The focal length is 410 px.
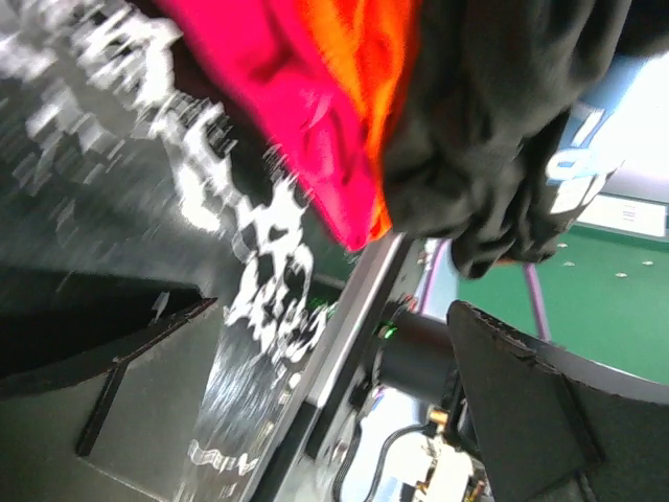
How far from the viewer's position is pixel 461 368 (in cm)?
13.0

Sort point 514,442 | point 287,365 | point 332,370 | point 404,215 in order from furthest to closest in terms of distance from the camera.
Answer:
point 332,370 → point 287,365 → point 404,215 → point 514,442

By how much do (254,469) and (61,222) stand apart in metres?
0.17

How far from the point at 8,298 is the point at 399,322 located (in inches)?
9.75

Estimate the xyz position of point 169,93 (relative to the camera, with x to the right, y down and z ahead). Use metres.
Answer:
(-0.046, -0.045, 0.112)

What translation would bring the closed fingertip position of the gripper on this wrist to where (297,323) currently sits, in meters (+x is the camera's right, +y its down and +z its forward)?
(-0.018, 0.017, 0.064)

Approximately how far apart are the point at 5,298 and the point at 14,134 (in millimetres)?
36

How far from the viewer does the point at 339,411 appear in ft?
0.88

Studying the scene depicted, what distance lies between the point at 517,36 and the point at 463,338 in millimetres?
84

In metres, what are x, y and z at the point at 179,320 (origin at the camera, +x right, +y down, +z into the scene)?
(-0.044, 0.018, 0.114)

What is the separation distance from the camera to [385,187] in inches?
6.80

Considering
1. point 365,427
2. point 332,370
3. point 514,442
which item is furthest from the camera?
point 365,427

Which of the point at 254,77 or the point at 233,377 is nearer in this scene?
the point at 254,77

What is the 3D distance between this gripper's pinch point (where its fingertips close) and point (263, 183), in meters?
0.06

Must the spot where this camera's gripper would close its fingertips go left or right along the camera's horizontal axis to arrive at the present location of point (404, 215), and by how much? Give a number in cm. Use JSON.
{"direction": "right", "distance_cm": 3.0}

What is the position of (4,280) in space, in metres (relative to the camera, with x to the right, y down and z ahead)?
(-0.073, 0.006, 0.088)

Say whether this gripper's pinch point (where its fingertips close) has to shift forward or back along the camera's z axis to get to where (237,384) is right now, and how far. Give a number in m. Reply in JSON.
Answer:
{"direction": "forward", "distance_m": 0.029}

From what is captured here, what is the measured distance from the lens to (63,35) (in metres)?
0.09

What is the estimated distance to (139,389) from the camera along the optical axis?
0.09m

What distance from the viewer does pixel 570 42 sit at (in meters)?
0.09

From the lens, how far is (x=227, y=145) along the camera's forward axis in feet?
0.45

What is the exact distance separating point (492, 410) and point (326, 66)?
0.11 meters

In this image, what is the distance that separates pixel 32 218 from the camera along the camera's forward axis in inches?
3.55

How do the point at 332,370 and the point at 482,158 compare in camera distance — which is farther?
the point at 332,370

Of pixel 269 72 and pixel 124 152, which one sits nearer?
pixel 124 152

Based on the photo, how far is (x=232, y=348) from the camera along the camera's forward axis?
0.553ft
